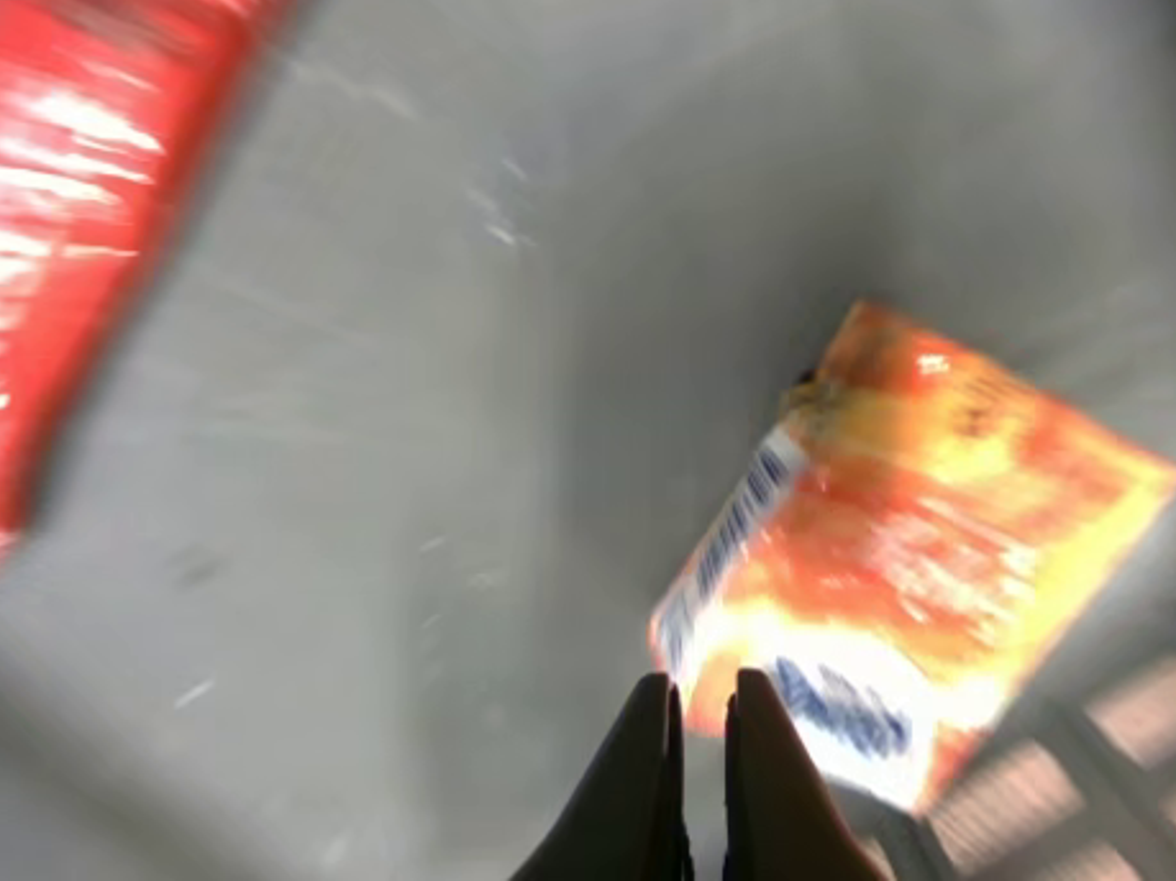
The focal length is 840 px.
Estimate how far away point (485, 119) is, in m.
0.123
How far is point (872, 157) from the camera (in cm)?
13.2
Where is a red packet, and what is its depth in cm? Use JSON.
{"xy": [42, 242], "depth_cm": 11.4}
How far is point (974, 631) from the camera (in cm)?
12.9
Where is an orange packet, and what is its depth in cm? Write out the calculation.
Location: (939, 574)
Endpoints: (739, 479), (1040, 663)
Apparent span = √((1040 − 739)² + (663 − 479)²) = 353 px
Actual span ≈ 5.6 cm
Distance = focal length × actual span / apparent span = 840 × 5.6 / 353 = 13.3 cm
